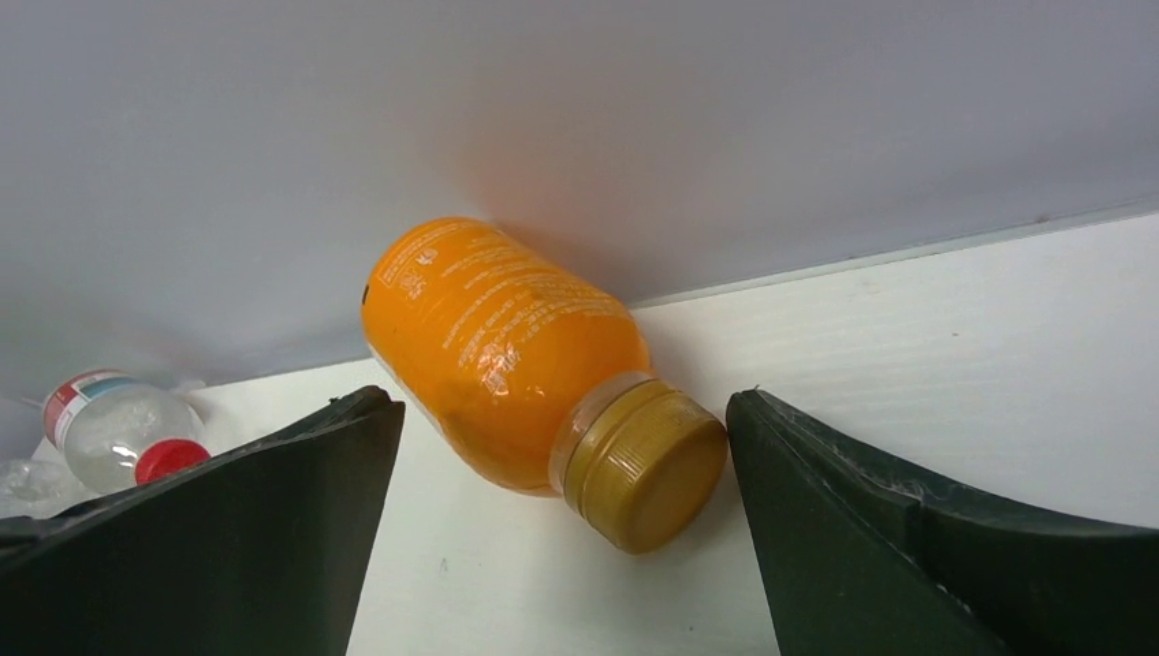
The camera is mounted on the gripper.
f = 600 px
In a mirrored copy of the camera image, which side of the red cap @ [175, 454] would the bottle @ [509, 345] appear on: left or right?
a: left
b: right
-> a
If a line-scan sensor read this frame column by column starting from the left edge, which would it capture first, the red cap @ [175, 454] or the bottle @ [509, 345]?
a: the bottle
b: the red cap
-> b
